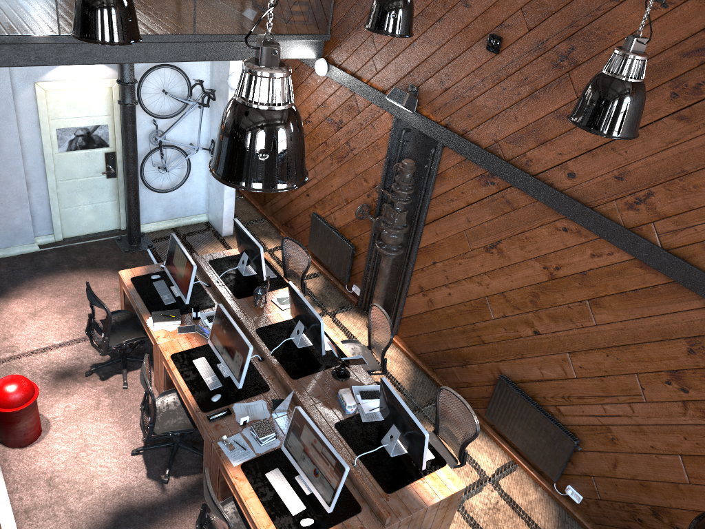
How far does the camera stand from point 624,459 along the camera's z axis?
215 inches

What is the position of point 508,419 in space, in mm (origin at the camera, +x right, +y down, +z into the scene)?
(1636, 1622, 6407)

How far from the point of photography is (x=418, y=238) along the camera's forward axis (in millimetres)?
7047

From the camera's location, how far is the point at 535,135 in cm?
549

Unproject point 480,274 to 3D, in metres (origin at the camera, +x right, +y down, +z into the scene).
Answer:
(1.35, 0.10, 6.41)

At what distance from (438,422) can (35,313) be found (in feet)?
16.1

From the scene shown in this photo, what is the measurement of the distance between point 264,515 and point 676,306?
3.59 m

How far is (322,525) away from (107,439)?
2.50 metres

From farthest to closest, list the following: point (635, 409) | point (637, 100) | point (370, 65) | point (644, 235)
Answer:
point (370, 65) > point (635, 409) > point (644, 235) > point (637, 100)

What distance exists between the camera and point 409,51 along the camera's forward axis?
656 centimetres

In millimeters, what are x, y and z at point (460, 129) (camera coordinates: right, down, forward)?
(1097, -1370, 6214)

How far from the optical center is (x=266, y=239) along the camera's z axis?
948 centimetres

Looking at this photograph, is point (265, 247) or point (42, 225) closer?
point (42, 225)

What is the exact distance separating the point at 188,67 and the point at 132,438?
16.1 feet

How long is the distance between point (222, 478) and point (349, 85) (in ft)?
15.5

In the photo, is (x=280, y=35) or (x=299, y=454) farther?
(x=280, y=35)

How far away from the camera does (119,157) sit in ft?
27.7

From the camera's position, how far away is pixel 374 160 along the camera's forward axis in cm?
745

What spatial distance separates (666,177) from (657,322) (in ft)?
3.82

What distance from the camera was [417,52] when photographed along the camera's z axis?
647cm

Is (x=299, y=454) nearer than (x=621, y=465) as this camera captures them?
Yes

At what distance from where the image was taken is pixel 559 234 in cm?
551

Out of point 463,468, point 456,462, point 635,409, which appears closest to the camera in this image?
point 635,409
